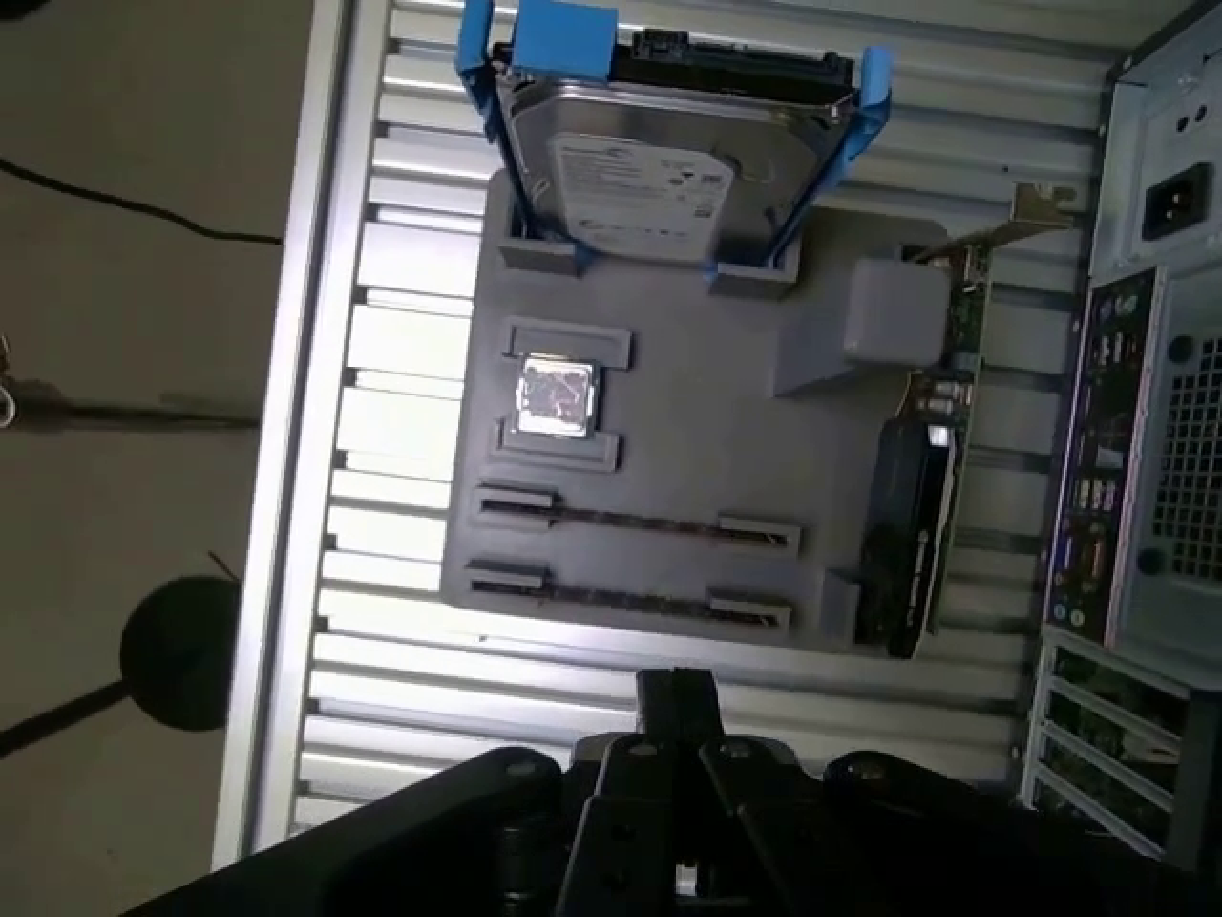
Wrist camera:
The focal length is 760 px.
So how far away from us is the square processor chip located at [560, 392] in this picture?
34.0 centimeters
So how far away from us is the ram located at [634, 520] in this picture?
35.1 centimeters
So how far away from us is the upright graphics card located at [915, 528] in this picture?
28.0 centimeters
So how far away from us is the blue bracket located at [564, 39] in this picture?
19.7 centimeters
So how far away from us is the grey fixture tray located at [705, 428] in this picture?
35.1 centimeters
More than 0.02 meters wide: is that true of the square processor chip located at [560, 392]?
yes
